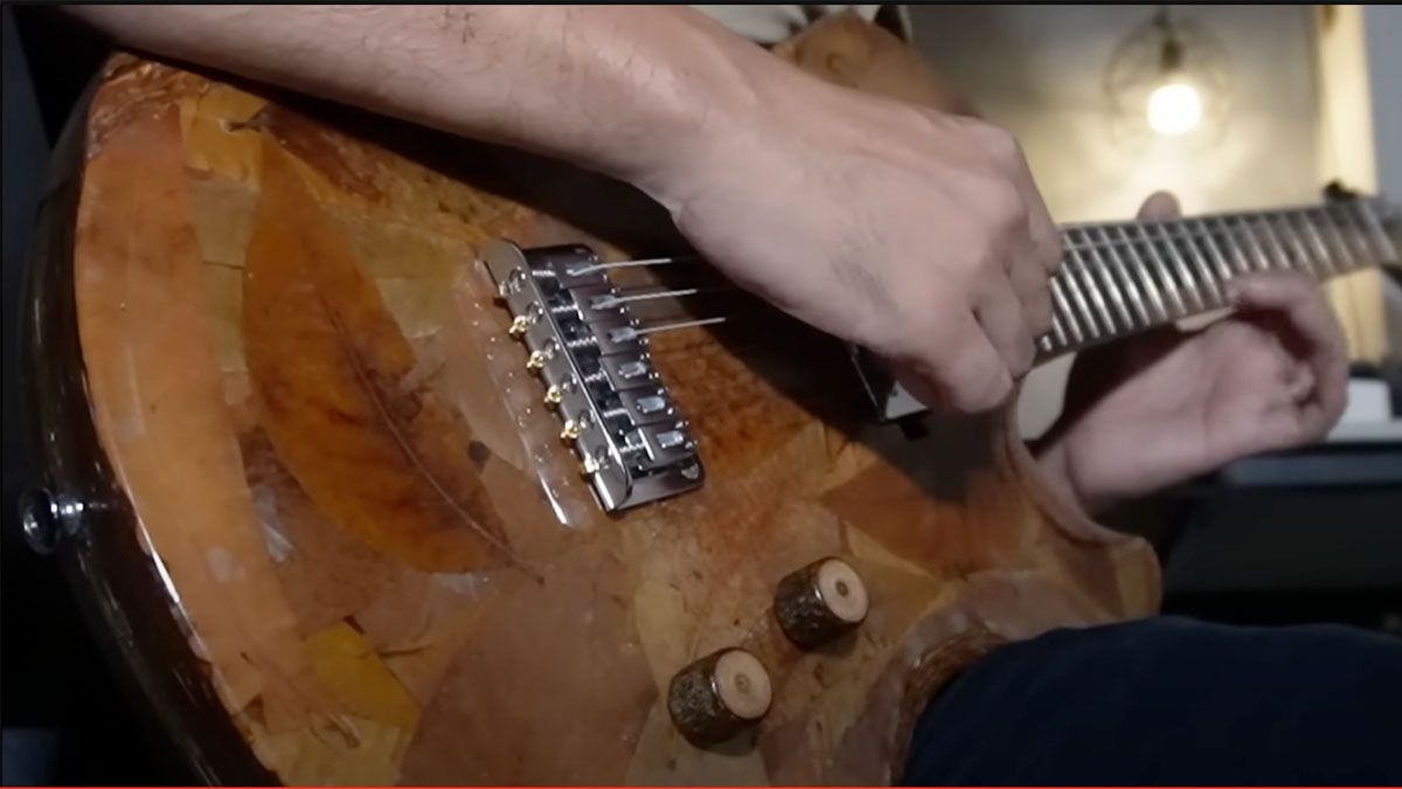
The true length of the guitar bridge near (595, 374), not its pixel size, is 8.4 cm.
